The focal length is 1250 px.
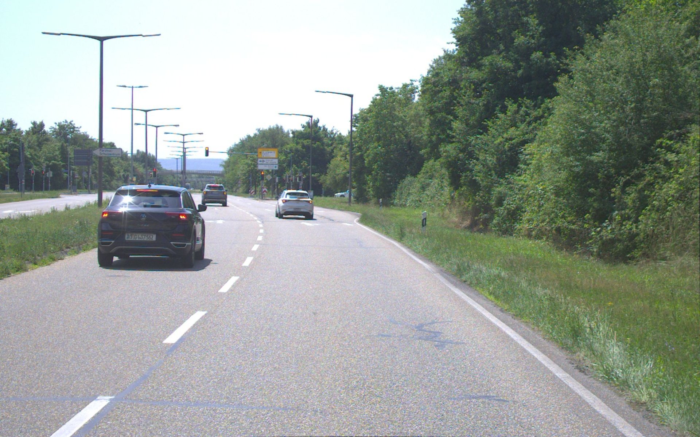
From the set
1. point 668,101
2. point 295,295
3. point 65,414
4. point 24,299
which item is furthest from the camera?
point 668,101

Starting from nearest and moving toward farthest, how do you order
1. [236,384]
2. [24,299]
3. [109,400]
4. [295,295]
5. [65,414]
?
[65,414] < [109,400] < [236,384] < [24,299] < [295,295]

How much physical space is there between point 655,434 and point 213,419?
290 centimetres

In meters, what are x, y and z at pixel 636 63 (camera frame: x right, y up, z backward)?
(6.65, 3.45, -28.76)

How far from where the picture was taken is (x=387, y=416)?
28.2 ft

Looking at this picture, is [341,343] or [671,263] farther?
[671,263]

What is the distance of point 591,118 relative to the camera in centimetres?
2992

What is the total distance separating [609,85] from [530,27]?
2440 cm

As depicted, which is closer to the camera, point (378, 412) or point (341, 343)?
point (378, 412)

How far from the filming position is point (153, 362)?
36.3 feet

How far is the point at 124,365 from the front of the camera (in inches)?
423

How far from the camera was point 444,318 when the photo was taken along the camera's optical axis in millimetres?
15561

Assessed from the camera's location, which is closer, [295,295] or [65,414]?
[65,414]

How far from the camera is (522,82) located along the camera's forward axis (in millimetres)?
49021

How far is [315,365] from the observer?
1105 centimetres

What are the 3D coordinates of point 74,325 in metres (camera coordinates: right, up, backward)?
(-3.02, -1.22, -13.82)

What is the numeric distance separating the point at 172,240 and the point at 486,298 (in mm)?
6268

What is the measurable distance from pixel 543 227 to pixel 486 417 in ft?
106

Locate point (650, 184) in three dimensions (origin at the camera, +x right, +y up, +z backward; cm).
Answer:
(672, 66, -2767)

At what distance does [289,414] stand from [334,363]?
8.52 feet

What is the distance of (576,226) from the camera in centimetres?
3263

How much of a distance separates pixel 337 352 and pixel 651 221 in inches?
675

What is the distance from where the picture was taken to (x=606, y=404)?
9236 mm
